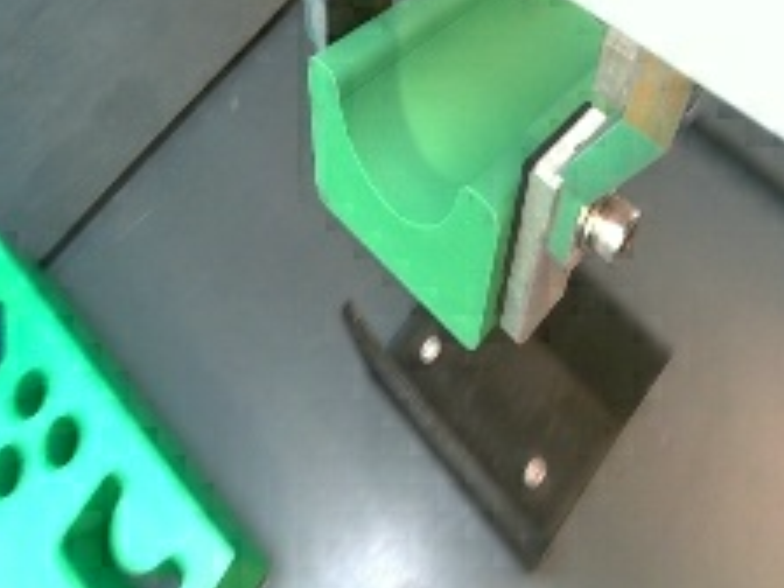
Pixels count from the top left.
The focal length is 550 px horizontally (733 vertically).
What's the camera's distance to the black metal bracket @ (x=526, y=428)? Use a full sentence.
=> The distance from the camera to the black metal bracket @ (x=526, y=428) is 0.295 m.
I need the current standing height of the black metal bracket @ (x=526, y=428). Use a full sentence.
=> The black metal bracket @ (x=526, y=428) stands 0.067 m high.
